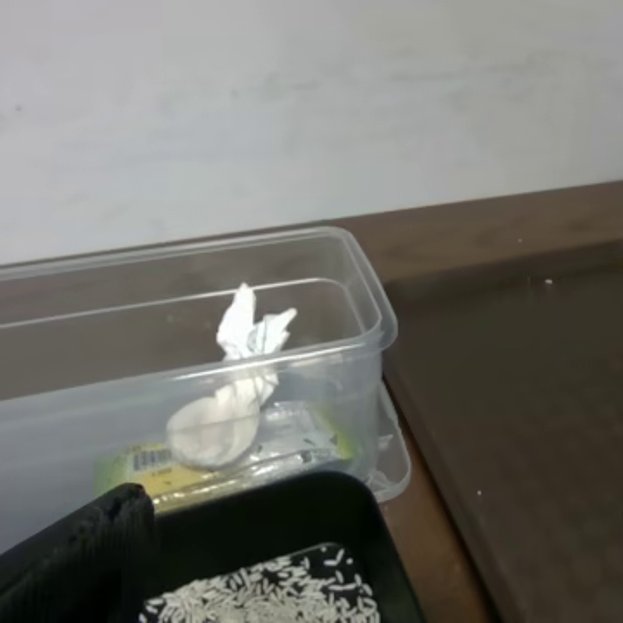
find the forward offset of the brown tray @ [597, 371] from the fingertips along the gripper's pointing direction about 24.9 cm
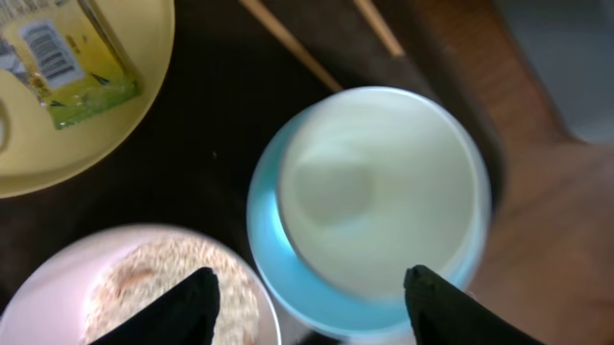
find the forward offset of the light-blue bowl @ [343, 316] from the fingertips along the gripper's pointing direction about 3.4 cm
